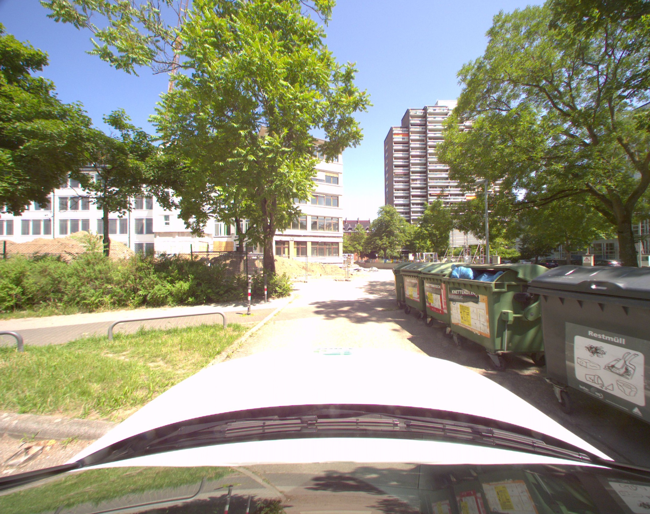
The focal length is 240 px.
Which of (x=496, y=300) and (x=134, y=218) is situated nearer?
(x=496, y=300)

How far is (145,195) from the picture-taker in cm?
906

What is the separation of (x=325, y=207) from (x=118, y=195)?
32.6 metres

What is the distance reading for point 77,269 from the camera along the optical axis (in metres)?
7.52

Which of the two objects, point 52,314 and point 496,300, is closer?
point 496,300

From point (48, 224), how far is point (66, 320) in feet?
187

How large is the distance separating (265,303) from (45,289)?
662cm

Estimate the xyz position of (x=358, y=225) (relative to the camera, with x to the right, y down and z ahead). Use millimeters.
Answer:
(7322, -7394, 60730)

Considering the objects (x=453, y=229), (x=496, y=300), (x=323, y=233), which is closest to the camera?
(x=496, y=300)

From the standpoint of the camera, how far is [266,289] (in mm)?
8751

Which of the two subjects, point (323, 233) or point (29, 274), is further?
point (323, 233)

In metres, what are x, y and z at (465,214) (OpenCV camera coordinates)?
(7.51, -2.22, 13.49)

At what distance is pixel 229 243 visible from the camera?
41565mm

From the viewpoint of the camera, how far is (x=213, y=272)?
30.3ft

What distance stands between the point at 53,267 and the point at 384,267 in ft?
140

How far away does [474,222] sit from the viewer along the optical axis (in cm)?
1435

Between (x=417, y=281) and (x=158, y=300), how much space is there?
8.36 metres

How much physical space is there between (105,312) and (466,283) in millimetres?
8691

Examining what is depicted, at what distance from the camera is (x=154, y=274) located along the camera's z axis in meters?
8.27

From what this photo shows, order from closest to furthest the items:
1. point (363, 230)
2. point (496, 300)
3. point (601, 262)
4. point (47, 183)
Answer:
point (601, 262) < point (496, 300) < point (47, 183) < point (363, 230)

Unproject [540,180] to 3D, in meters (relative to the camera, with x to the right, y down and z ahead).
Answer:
(8.79, -3.07, 10.13)

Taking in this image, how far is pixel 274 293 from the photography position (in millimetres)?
9873

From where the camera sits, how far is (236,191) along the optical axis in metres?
7.60
